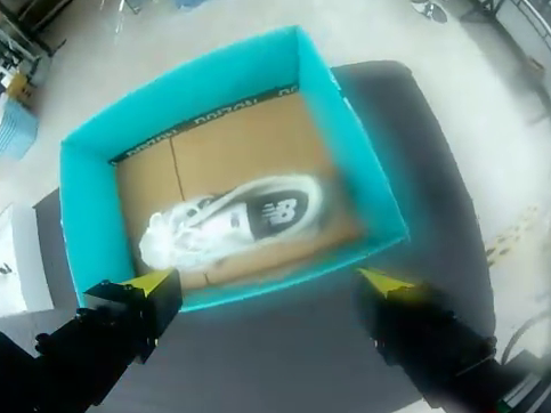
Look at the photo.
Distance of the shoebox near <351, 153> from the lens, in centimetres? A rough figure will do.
27
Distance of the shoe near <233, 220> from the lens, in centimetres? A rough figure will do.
28
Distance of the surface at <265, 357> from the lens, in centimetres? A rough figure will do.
35
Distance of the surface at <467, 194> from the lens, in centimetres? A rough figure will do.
34
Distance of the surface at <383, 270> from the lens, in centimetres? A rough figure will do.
35
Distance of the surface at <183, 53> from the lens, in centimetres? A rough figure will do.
134
